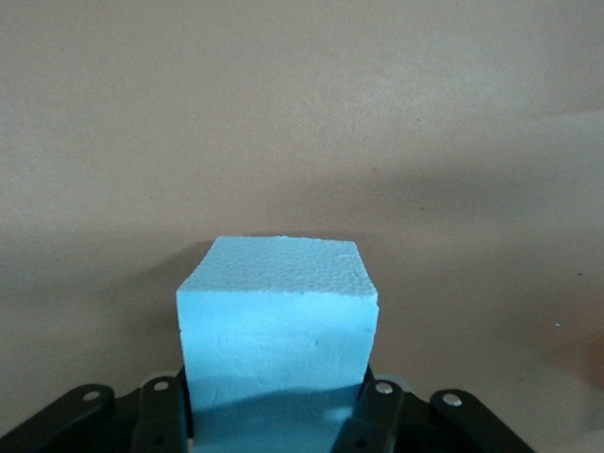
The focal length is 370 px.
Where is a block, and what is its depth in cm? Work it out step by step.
Location: (277, 311)
Edge pixels: (182, 344), (372, 344)
Apparent span = 372 - 182 = 190 px
Physical span ≈ 5.5 cm
Depth = focal length · physical span / apparent span = 370 · 5.5 / 190 = 10.7 cm
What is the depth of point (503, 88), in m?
0.194
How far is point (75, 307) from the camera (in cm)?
16.3
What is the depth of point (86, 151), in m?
0.157
